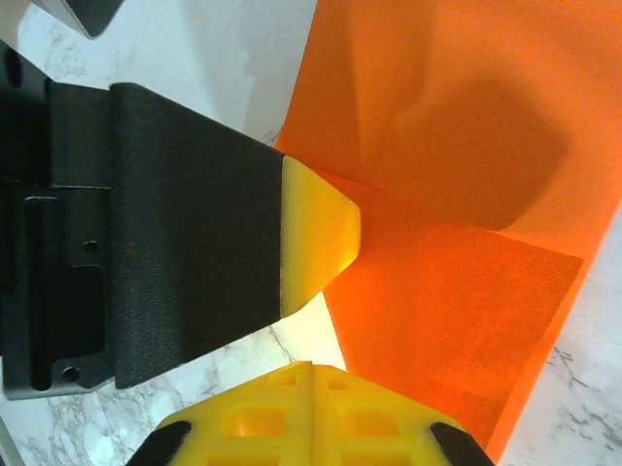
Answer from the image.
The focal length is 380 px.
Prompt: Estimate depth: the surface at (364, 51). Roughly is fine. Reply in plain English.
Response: Estimated at 12 centimetres.

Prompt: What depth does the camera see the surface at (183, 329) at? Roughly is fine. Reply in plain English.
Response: Roughly 8 centimetres.

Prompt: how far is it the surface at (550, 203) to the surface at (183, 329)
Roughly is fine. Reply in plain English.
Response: Somewhere around 9 centimetres.

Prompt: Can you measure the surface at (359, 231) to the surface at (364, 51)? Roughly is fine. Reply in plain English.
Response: About 6 centimetres.

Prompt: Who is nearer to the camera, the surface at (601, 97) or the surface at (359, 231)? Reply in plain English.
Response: The nearer one is the surface at (601, 97).

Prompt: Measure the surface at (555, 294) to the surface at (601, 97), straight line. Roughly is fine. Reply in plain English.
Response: approx 4 centimetres

